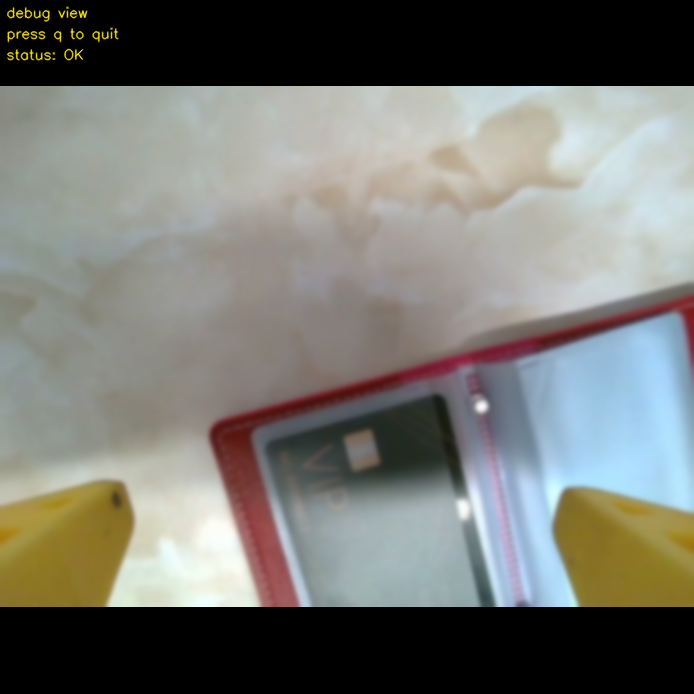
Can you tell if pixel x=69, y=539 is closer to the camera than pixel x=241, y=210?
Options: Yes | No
Yes
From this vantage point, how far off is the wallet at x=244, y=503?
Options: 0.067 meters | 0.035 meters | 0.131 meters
0.131 meters
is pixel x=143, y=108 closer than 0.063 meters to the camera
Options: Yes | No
No
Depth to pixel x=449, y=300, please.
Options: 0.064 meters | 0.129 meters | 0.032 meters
0.129 meters
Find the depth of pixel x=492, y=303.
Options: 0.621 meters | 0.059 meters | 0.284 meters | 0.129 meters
0.129 meters
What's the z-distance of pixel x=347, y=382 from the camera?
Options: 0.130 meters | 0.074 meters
0.130 meters
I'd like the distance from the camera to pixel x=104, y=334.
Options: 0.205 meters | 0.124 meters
0.124 meters
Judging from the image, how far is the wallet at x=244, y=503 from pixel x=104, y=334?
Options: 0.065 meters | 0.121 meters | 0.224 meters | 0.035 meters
0.065 meters
